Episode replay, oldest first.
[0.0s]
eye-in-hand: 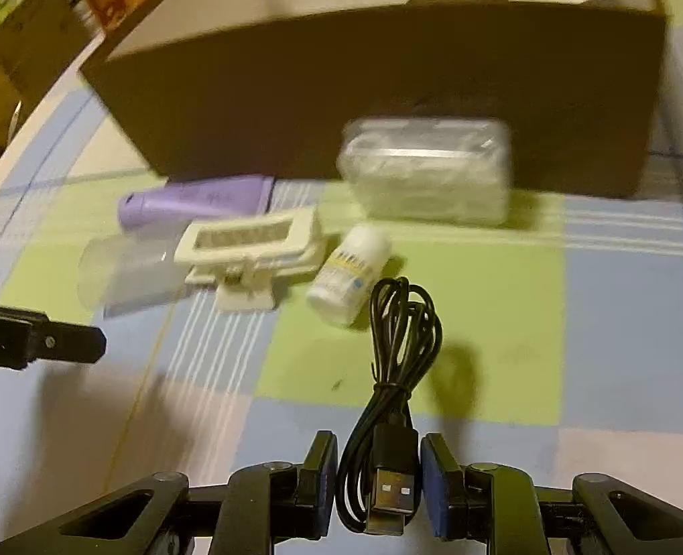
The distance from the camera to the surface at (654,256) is 0.226 m.
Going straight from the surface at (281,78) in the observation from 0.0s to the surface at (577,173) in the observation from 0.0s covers 0.166 m.
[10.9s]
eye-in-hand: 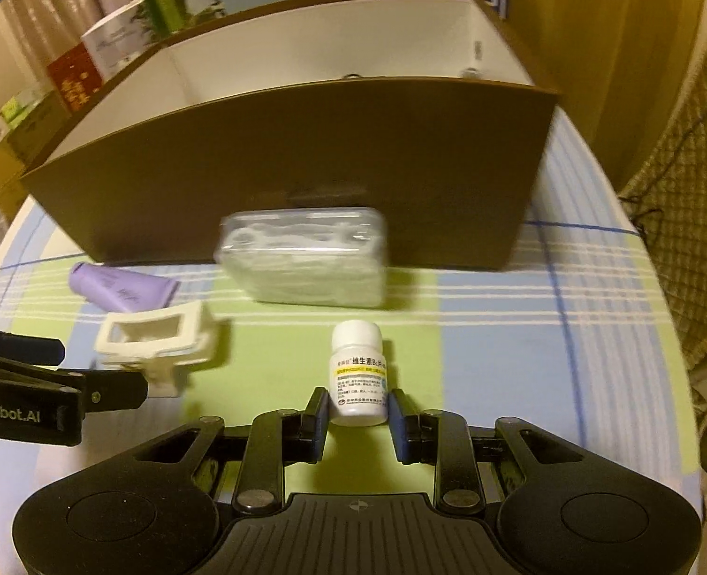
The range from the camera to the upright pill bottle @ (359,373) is 0.137 m.
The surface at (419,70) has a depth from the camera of 0.316 m.
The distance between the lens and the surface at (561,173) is 0.241 m.
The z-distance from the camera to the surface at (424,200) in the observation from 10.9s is 0.162 m.
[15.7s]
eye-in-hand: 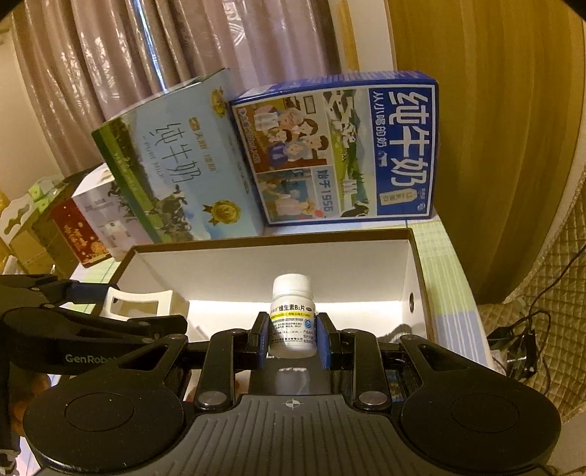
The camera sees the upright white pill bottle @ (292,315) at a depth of 0.135 m.
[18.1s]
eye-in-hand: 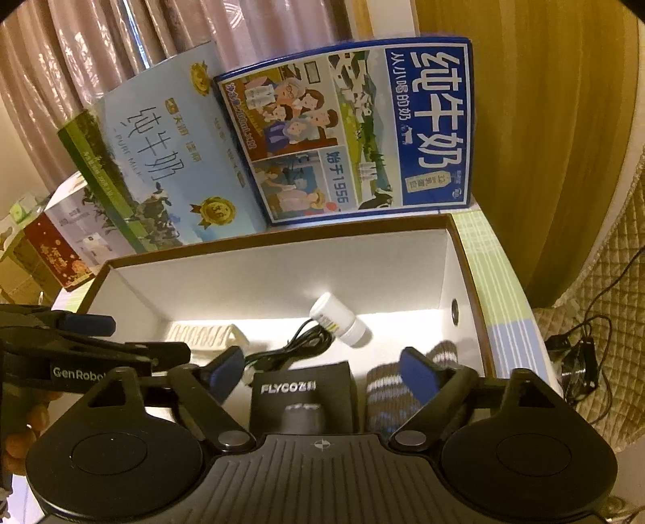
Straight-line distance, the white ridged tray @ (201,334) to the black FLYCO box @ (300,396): 0.120 m.
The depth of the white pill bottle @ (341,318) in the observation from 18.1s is 0.260 m.
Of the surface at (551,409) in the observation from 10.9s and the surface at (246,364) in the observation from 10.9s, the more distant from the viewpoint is the surface at (246,364) in the observation from 10.9s.
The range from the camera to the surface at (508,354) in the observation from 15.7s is 0.462 m.
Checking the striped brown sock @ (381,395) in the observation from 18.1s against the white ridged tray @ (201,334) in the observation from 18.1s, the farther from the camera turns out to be the white ridged tray.
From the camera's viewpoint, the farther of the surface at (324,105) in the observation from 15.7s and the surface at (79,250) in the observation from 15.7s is the surface at (79,250) in the observation from 15.7s.
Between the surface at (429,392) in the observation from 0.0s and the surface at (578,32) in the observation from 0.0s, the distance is 0.175 m.
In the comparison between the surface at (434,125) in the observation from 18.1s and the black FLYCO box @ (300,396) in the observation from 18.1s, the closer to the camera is the black FLYCO box @ (300,396) in the observation from 18.1s.
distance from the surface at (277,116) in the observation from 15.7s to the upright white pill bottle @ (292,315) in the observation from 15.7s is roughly 0.296 m
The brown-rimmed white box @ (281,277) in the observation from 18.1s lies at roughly 0.263 m from the camera.
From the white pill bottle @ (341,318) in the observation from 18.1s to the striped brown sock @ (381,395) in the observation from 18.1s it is 0.076 m.
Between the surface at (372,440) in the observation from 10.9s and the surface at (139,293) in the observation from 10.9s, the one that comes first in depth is the surface at (372,440) in the observation from 10.9s.
